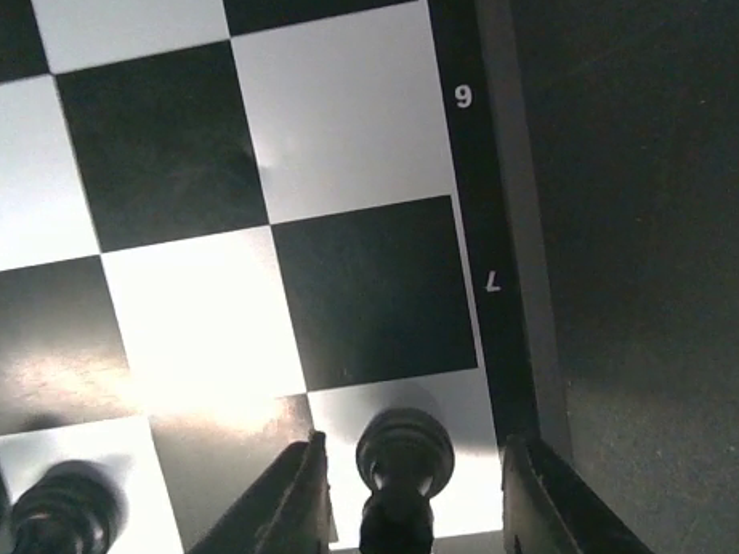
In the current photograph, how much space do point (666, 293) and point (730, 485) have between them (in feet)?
0.148

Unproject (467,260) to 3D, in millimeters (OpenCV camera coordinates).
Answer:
(17, -3, 108)

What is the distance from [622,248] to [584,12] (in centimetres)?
4.5

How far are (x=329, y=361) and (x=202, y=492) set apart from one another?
0.037 meters

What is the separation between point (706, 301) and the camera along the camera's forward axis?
12.1 centimetres

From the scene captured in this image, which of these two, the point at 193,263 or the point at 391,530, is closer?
the point at 391,530

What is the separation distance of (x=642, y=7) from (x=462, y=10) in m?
0.037

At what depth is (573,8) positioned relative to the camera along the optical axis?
11.1cm

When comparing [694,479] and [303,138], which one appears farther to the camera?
[694,479]

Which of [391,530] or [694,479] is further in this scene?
[694,479]

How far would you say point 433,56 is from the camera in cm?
10.0

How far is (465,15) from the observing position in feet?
0.322

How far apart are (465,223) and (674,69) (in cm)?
4.9

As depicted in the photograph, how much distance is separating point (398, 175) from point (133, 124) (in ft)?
0.150

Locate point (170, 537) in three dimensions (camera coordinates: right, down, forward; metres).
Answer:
(-0.039, 0.051, 0.126)

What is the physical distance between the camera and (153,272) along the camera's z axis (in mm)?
113

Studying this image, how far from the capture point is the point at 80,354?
0.119 m

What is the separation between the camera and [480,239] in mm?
107

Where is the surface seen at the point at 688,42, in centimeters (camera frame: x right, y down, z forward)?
(5.8, -4.3, 11.0)

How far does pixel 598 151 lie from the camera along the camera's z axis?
116mm

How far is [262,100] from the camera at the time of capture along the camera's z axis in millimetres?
104
